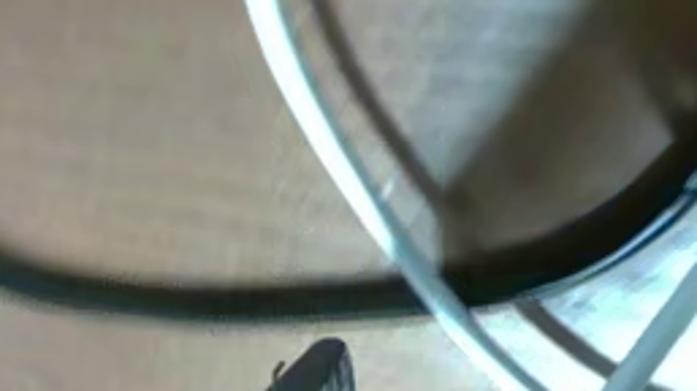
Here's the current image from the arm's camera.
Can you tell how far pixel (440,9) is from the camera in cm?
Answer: 8.9 centimeters
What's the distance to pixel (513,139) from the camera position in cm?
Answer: 9.2 centimeters
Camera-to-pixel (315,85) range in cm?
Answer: 10.3 centimeters
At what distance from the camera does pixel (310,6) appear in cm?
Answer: 9.8 centimeters
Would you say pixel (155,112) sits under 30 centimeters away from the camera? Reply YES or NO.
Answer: YES
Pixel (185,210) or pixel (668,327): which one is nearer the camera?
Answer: pixel (668,327)
